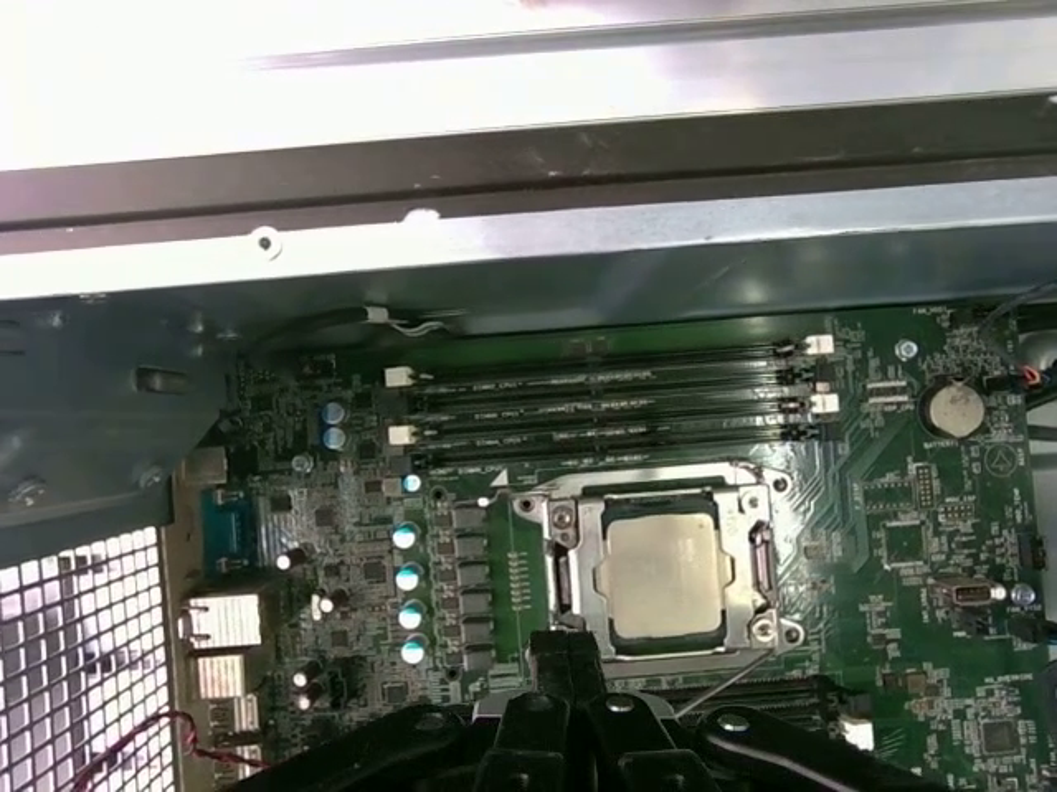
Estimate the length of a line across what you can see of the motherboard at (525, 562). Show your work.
Real span ≈ 30.2 cm
Edges: (209, 574), (1041, 545)
Span in pixels = √((1041 - 209)² + (574 - 545)²) = 833 px
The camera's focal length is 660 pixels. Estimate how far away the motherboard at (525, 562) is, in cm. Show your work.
Distance from the camera = focal length · real span / span in pixels = 660 · 30.2 / 833 = 23.9 cm
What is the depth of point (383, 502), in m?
0.24
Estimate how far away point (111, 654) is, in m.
0.18
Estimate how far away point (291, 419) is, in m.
0.24
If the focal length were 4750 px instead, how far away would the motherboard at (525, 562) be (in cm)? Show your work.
Distance from the camera = focal length · real span / span in pixels = 4750 · 30.2 / 833 = 172.2 cm
